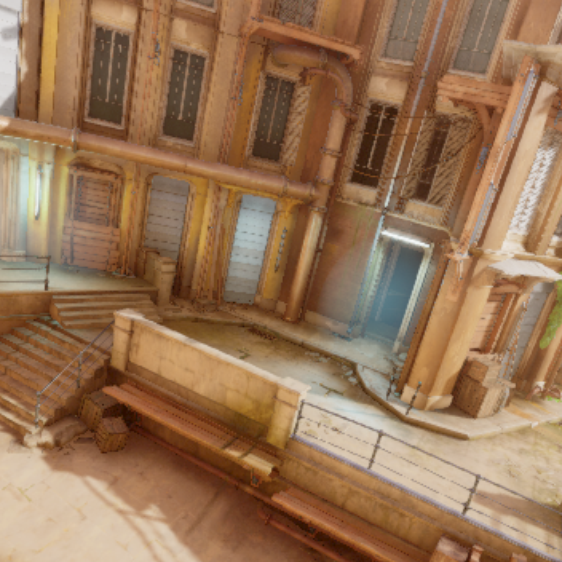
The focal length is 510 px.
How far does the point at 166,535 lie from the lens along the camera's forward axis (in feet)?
34.3

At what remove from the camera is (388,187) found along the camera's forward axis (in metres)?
17.0

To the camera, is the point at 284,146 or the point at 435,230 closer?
the point at 435,230

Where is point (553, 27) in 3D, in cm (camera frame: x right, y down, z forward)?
(725, -661, 1433)

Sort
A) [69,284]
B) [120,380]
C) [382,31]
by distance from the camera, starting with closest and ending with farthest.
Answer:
1. [120,380]
2. [69,284]
3. [382,31]

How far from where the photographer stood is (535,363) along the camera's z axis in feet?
54.7

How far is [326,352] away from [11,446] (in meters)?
9.16

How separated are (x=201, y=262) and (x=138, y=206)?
8.96ft

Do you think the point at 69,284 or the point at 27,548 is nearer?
the point at 27,548

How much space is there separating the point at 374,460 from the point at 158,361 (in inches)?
226

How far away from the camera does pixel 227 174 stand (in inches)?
646

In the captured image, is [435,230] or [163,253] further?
[163,253]

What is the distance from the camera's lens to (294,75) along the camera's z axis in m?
17.5

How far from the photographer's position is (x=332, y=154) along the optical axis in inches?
661

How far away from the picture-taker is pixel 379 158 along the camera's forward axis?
2279 centimetres

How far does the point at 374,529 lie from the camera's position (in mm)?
10214

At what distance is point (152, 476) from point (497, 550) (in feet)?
25.1

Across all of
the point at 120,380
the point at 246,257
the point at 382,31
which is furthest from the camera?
the point at 246,257

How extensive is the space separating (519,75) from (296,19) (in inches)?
327

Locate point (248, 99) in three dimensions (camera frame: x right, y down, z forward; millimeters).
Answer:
(-1037, -5658, 17133)

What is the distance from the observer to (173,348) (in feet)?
40.4

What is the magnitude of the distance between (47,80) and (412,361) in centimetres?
1318

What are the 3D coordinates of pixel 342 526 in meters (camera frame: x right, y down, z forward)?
(1.28, 5.15, 10.14)
